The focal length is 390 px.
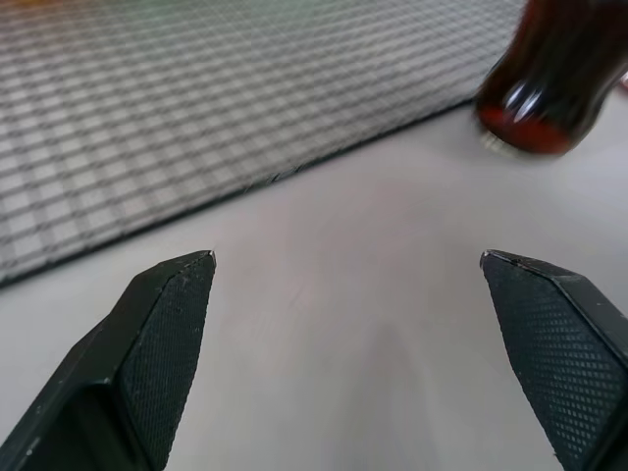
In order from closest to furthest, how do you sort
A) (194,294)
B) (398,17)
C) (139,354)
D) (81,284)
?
(139,354)
(194,294)
(81,284)
(398,17)

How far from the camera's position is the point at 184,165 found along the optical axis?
0.173 meters

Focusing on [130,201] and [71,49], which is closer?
[130,201]

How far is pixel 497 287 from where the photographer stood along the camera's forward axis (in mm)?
92

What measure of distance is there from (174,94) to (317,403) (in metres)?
0.170

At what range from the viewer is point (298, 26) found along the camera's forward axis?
262 mm

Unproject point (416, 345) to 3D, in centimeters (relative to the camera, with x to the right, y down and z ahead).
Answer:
(3.3, 3.7, 12.9)

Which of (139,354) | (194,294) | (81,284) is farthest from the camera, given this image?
(81,284)

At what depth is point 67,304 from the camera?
5.01 inches

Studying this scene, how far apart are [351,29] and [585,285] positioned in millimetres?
248

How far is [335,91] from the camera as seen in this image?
21.7cm

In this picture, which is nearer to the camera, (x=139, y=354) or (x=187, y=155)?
(x=139, y=354)

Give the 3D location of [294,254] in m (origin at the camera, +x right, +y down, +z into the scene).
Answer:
(-0.008, 0.007, 0.149)

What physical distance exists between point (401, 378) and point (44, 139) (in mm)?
182

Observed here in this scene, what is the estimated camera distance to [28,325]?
121mm

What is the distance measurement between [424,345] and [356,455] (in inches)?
1.63

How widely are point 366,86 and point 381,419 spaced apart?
178 mm

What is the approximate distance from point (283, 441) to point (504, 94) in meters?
0.193

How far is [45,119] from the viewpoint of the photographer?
18.3 cm

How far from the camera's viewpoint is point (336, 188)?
0.174 m

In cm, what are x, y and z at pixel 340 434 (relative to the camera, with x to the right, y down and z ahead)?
(0.7, 5.6, 10.9)

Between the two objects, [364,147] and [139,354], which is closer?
[139,354]

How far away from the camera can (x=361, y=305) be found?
0.451 ft
